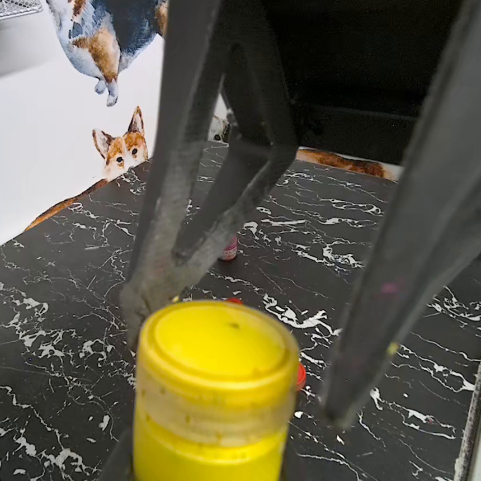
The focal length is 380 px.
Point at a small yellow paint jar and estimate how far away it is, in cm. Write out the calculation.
Pixel: (219, 355)
Opposite edges: (134, 419), (286, 434)
Apparent span = √((286 − 134)² + (434 − 419)²) = 153 px
Actual span ≈ 2.9 cm
Distance from the camera = focal length × actual span / apparent span = 380 × 2.9 / 153 = 7.2 cm
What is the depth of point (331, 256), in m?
0.56
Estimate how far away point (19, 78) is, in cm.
66.0
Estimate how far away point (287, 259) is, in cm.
56.2
